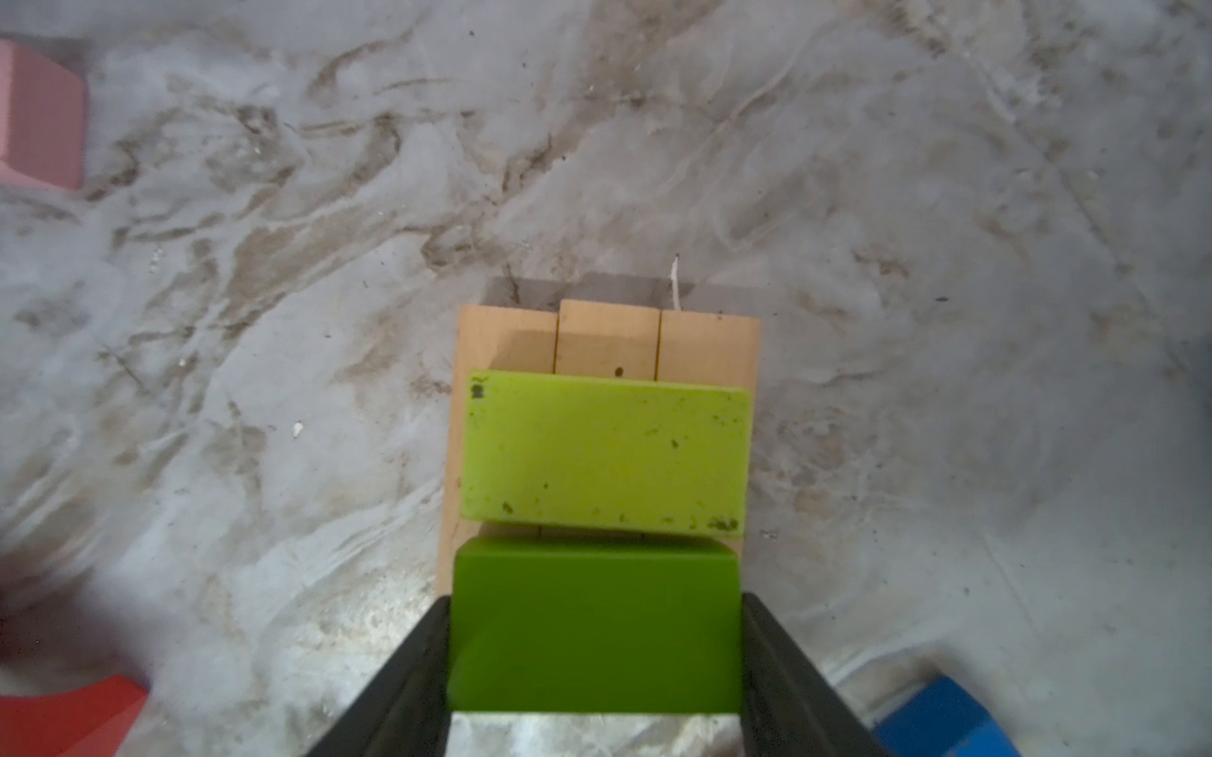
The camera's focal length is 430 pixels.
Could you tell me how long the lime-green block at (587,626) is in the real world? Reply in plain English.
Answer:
The longest side of the lime-green block at (587,626) is approximately 5.8 cm.
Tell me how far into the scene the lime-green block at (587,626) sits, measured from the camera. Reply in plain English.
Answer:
The range from the camera to the lime-green block at (587,626) is 8.6 cm.
